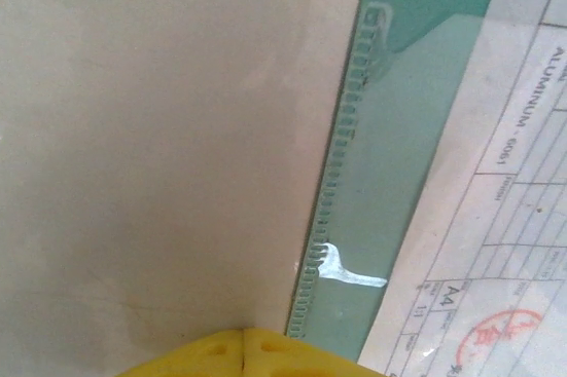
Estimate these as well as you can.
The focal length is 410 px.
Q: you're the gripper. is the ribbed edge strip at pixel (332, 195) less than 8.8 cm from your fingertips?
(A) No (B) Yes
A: (B) Yes
